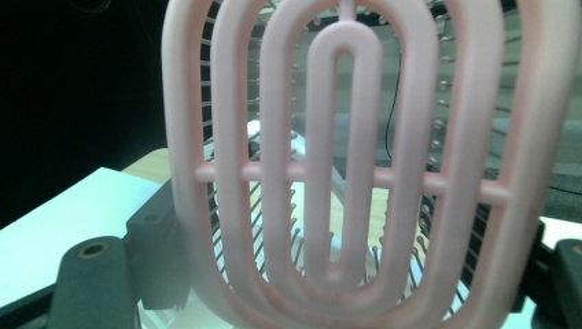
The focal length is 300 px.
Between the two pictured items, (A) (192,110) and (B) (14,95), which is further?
(B) (14,95)

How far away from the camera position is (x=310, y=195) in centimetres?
6.7

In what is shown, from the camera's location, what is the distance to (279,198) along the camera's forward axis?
0.223ft

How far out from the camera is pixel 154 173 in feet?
1.517

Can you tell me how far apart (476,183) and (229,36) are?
6.1cm

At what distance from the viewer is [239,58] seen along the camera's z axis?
67mm

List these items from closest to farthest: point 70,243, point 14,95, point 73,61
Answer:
1. point 70,243
2. point 14,95
3. point 73,61

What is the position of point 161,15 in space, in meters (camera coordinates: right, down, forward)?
(-0.527, -0.605, 1.207)

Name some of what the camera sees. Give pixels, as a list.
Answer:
- pink hairbrush (343,170)

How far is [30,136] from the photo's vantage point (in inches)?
37.85

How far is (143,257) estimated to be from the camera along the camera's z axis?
6.9cm

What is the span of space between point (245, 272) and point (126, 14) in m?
1.398

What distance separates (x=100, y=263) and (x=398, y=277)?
2.54 inches

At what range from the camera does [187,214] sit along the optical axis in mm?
73

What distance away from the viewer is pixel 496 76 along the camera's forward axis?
58mm

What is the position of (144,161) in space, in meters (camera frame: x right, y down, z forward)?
(-0.245, -0.005, 0.500)

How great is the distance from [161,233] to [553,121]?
8.5cm
